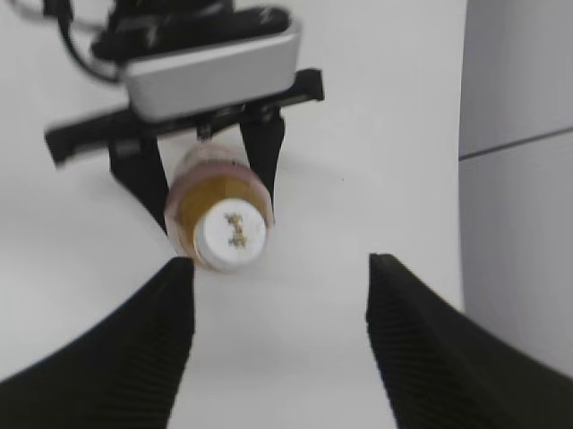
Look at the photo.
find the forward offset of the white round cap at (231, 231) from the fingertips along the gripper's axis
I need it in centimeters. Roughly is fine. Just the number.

7

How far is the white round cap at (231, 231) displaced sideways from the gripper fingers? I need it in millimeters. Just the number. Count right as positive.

-22

